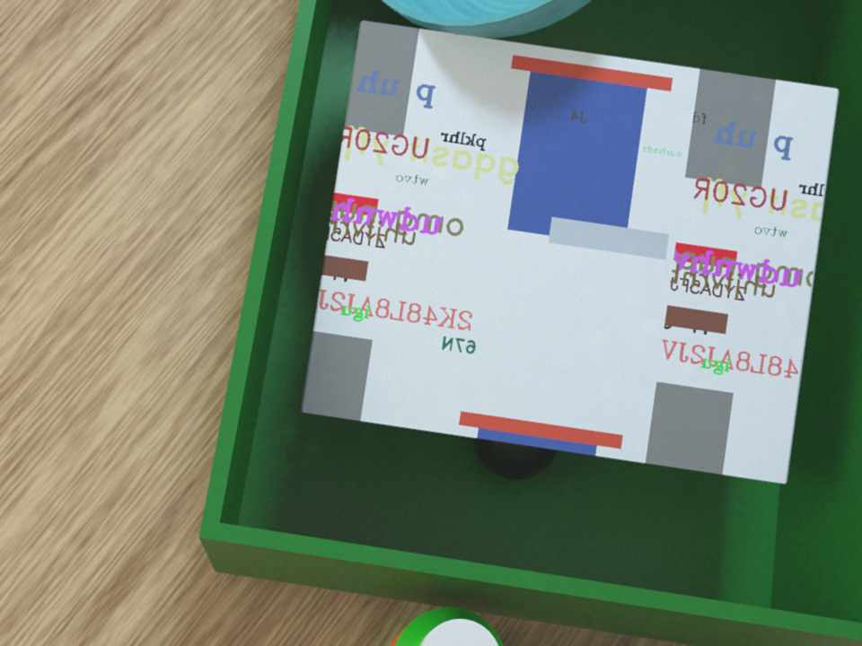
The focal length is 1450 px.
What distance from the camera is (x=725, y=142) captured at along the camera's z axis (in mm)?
591

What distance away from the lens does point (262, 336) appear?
2.013 ft

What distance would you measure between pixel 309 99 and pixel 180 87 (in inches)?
3.25

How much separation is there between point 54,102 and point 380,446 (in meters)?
0.232

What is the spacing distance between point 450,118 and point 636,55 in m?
0.183

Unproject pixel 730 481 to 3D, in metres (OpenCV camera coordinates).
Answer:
(0.141, 0.074, 0.684)

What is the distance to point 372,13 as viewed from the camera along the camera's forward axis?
0.732m

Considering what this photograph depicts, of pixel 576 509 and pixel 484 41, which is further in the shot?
pixel 576 509

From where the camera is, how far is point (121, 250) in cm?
69.0

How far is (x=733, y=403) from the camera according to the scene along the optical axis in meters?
0.585

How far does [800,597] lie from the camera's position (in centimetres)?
63.1

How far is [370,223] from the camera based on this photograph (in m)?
0.591

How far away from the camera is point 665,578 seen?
0.669m

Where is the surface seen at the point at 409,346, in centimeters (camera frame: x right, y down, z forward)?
(-0.9, 1.0, 58.7)

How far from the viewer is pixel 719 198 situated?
590mm

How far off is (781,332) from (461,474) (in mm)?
168

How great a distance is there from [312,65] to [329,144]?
6.9 cm

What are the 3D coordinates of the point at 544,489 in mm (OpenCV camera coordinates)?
(53, 77, 675)

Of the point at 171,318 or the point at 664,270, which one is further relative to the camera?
the point at 171,318

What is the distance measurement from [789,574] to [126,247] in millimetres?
342
